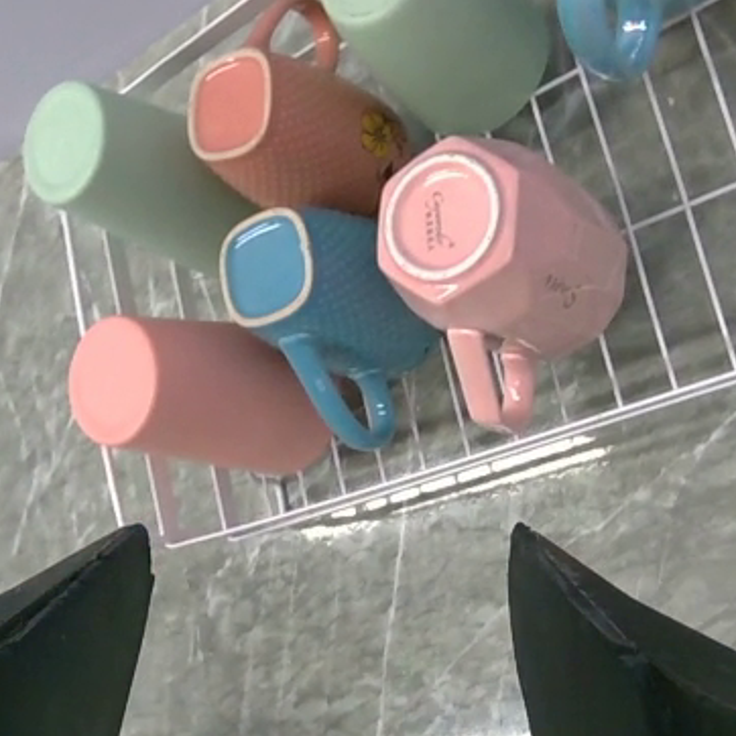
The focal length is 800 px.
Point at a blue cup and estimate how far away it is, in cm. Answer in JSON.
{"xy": [303, 279], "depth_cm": 34.0}
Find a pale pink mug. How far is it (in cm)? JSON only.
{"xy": [497, 249], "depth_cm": 28.6}
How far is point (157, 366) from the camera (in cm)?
35.1
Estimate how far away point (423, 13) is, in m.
0.322
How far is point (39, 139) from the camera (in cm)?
39.4
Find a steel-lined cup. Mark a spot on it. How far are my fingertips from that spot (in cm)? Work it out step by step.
Where the fingertips would meet: pixel (323, 546), depth ≈ 14.9 cm
Steel-lined cup: pixel (108, 157), depth ≈ 37.7 cm
Forward = object depth − fingertip depth = 37.7 − 14.9 = 22.8 cm
Right of the fingertips ≈ -11.0 cm
Down from the fingertips ≈ -15.6 cm
Total distance = √(forward² + right² + down²) = √(22.8² + (-11.0)² + (-15.6)²) = 29.7 cm
